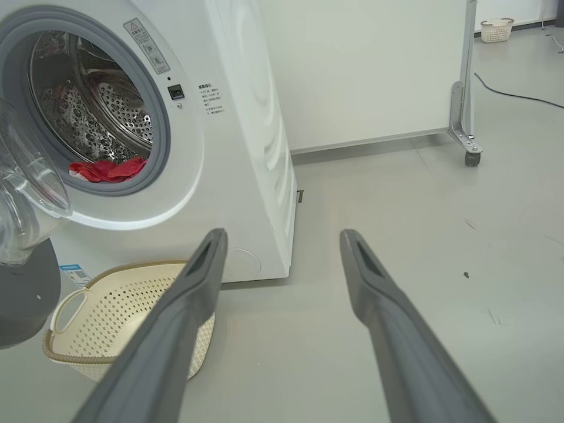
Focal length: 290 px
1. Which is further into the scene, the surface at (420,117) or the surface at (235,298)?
The surface at (420,117).
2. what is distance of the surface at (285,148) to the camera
Approximately 79.3 cm.
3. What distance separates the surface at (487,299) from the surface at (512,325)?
Approximately 5.3 cm.
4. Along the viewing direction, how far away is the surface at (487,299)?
Approximately 50.5 cm.
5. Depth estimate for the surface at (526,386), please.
Approximately 39.0 cm.
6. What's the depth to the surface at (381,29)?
Approximately 76.7 cm.
